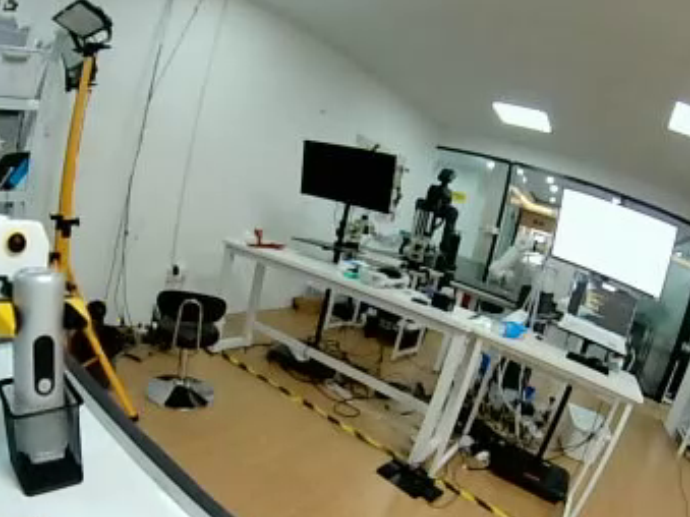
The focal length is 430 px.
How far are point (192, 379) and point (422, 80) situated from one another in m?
3.785

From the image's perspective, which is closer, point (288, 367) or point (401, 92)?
point (288, 367)

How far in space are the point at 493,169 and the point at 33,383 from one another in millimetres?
6025

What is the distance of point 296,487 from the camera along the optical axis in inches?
59.82

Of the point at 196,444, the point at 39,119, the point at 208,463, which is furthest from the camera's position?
the point at 39,119

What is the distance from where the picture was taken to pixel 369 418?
2268 millimetres

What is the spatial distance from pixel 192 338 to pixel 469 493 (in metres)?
1.478

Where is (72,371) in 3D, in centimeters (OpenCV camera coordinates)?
(-41.6, 15.8, 54.3)

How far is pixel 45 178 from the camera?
196.0 centimetres

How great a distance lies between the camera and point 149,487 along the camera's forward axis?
36.0 cm

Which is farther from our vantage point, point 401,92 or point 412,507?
point 401,92

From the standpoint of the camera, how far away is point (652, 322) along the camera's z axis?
447.7cm

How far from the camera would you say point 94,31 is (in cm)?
132.5

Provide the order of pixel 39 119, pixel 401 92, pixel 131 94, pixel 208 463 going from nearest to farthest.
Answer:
pixel 208 463 → pixel 39 119 → pixel 131 94 → pixel 401 92

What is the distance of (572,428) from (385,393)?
1.290 metres

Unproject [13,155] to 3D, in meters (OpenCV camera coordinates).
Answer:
(-1.462, -0.565, 1.500)

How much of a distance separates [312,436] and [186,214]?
1.840 meters

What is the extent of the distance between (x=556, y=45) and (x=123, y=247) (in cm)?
345.2

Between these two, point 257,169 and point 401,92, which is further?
point 401,92

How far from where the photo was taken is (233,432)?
1.810 metres

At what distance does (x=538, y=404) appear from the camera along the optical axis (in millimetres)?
2822

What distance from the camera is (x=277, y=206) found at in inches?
145.36

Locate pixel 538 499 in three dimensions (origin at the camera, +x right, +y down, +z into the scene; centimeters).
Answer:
(102.2, 113.5, 175.2)
